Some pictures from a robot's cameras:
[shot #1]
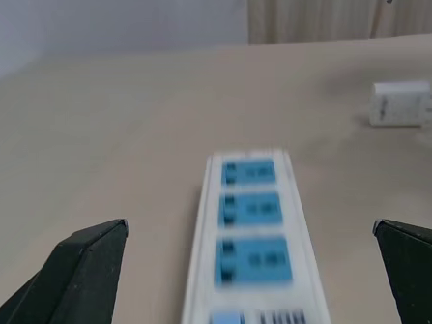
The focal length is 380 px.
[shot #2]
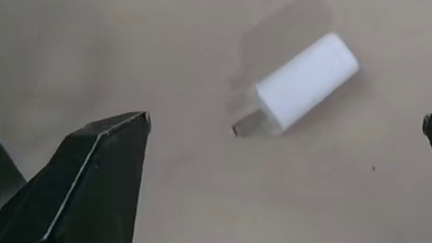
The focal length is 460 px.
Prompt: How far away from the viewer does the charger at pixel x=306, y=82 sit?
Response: 7.6in.

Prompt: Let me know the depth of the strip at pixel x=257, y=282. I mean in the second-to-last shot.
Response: 5.8in.

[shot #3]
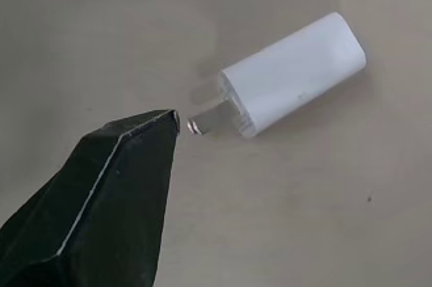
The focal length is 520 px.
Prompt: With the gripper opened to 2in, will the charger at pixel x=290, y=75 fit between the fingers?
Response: Yes.

